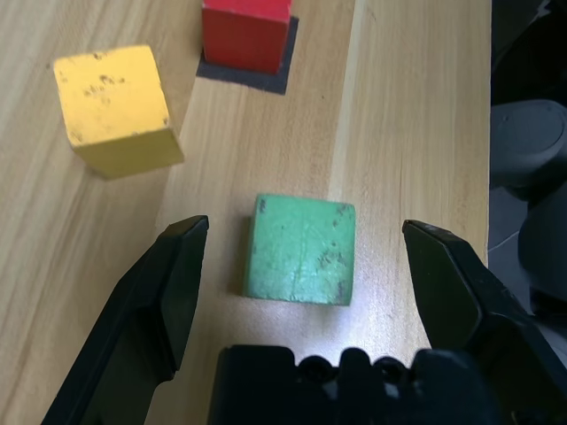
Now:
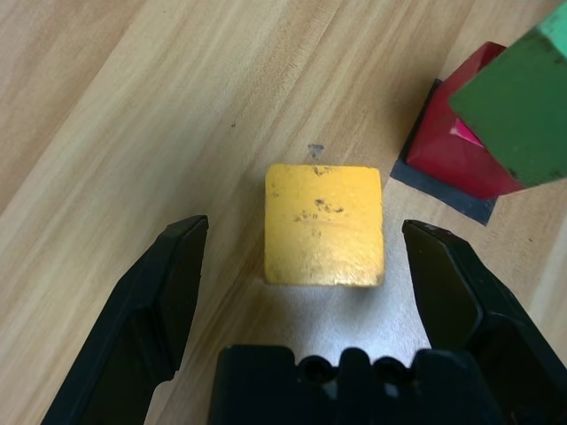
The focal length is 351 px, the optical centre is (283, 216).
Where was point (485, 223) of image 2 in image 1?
[280, 94]
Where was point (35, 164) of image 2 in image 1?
out of view
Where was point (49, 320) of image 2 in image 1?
out of view
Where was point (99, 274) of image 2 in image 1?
out of view
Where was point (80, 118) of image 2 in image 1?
out of view
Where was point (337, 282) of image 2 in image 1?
[131, 130]
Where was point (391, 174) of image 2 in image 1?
[195, 75]
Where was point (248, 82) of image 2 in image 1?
[52, 28]
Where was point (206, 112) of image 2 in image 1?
[17, 59]
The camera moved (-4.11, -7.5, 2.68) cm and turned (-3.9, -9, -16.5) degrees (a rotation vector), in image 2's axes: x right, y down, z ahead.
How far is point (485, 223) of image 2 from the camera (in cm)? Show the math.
Same point in image 1: (280, 94)
Lens distortion: small
Corrected for the turn = (280, 94) rotated by (3.9, 9, 16.5) degrees = (376, 77)
Parallax in y = 77 - 223 = -146 px
Pixels from centre = 77 - 216 = -139 px
Depth = (focal length * move down - pixels from centre * move ahead) / parallax = (351 * (-7.5) - (-139) * 2.68) / (-146) = (-2632.5 - (-372.52)) / (-146) = -2259.98 / (-146) = 15.5 cm
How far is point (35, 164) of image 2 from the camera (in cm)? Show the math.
Same point in image 1: out of view, so can't triangulate
Depth: about 14.8 cm
